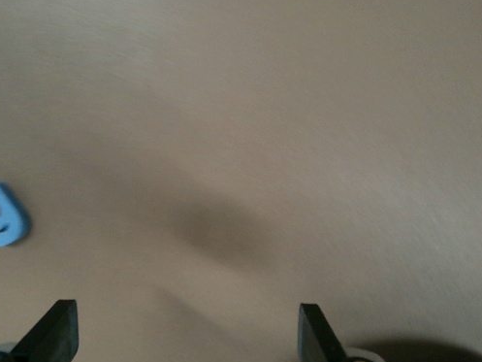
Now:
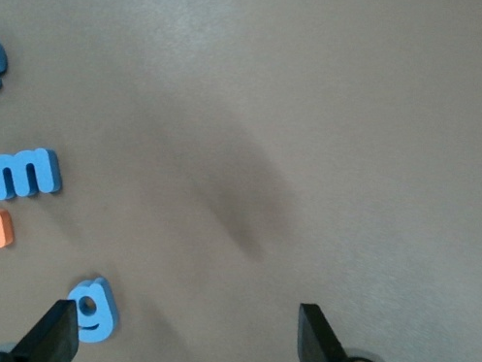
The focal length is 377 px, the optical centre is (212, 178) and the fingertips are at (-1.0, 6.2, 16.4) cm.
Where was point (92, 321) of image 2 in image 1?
[0, 224]
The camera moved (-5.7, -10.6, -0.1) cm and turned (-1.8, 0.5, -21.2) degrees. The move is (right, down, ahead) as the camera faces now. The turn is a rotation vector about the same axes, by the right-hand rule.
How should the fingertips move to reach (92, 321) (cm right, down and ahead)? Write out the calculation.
Same point in image 1: (0, 224)
Lens distortion: small
Corrected for the turn = (0, 224) rotated by (1.8, -0.5, 21.2) degrees = (-4, 132)
Disparity in y = 132 − 321 = -189 px
Pixels from centre = 132 − 178 = -46 px
Depth = (focal length × move down − pixels from centre × move ahead) ÷ disparity = (377 × (-10.6) − (-46) × (-0.1)) ÷ (-189) = (-3996.2 − 4.6) ÷ (-189) = -4000.8 ÷ (-189) = 21.2 cm
Right of the camera = (x − centre x) × depth ÷ focal length = (92 − 212) × 21.2 ÷ 377 = -6.7 cm
Down from the camera = (y − centre y) × depth ÷ focal length = (321 − 178) × 21.2 ÷ 377 = 8.0 cm
From the fingertips = (right, down, depth) − fingertips = (-6.7, 8.0, 21.2) − (-1.0, 6.2, 16.4) = (-5.7, 1.8, 4.8) cm
If I closed now, would that point be between the fingertips? no
